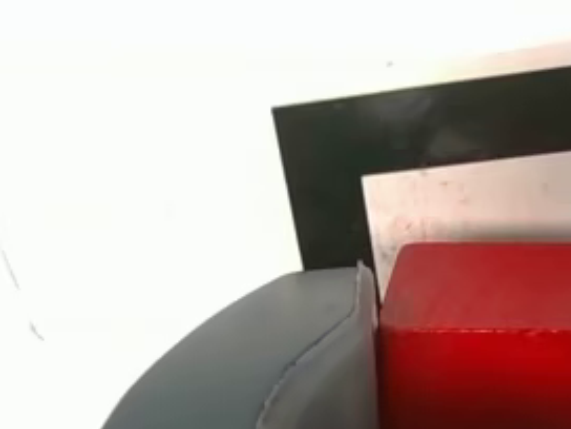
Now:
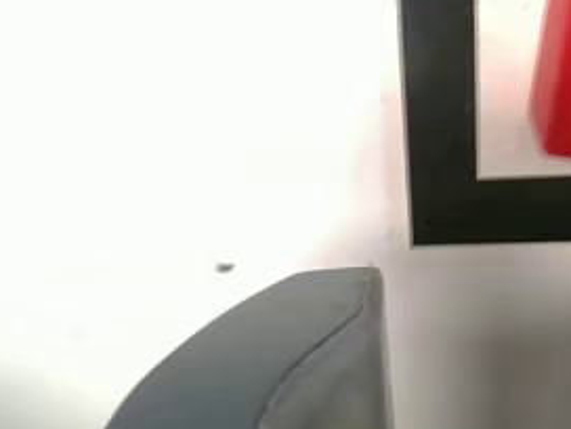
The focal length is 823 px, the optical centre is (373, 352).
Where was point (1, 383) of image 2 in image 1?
out of view
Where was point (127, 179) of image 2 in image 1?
out of view
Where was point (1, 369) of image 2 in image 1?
out of view
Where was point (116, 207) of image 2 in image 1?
out of view
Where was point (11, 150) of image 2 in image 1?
out of view
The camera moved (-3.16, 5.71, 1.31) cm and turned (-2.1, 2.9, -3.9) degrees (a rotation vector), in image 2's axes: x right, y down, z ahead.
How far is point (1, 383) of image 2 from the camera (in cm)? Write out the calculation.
In image 1: out of view, so can't triangulate
Depth by eye ≈ 25.6 cm
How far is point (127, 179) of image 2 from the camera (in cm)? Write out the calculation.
In image 1: out of view, so can't triangulate
Depth by eye ≈ 22.0 cm
